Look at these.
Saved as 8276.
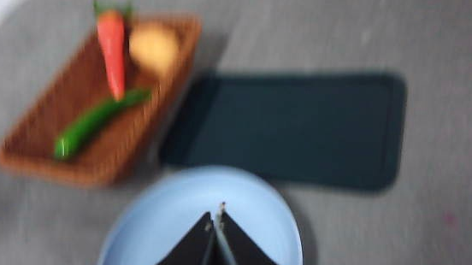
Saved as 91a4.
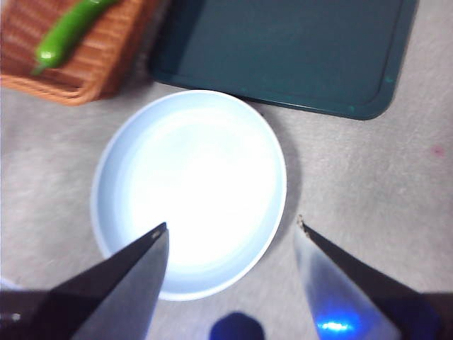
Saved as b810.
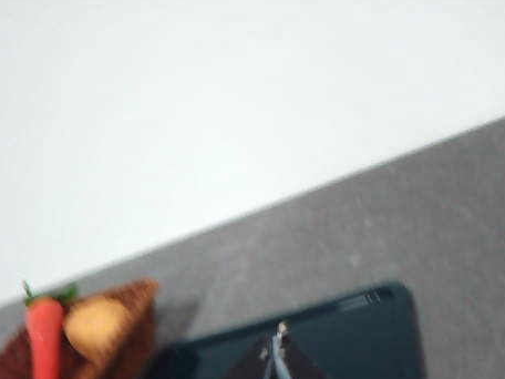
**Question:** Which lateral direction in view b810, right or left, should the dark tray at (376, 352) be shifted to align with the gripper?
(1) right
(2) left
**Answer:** (2)

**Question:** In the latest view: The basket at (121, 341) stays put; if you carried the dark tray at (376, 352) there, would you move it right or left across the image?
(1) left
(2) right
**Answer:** (1)

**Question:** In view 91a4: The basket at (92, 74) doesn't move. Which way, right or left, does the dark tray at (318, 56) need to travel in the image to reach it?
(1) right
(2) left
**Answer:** (2)

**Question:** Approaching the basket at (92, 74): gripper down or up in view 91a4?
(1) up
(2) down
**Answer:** (1)

